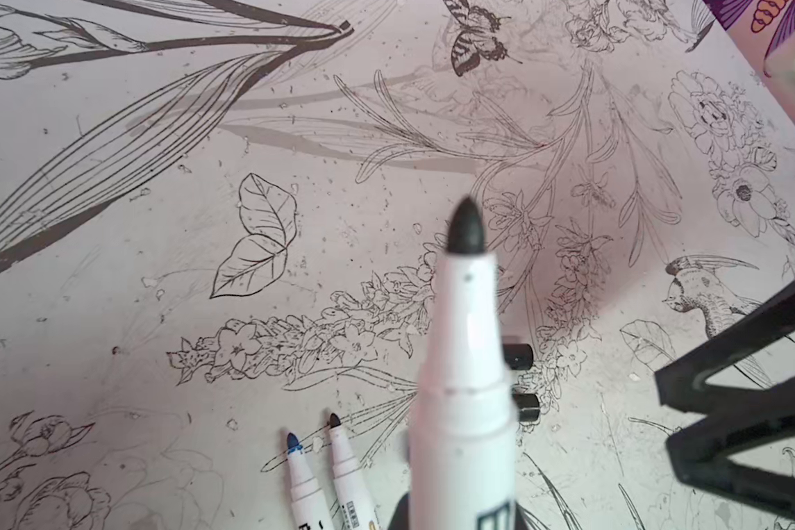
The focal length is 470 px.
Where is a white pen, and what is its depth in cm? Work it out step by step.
Position in the image: (443, 515)
Endpoints: (409, 440), (515, 440)
Span in pixels = 515 − 409 = 106 px
True span ≈ 1.3 cm
Distance from the camera = focal length × true span / span in pixels = 470 × 1.3 / 106 = 5.8 cm
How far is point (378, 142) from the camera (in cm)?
28.7
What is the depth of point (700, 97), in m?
0.463
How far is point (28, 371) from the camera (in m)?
0.180
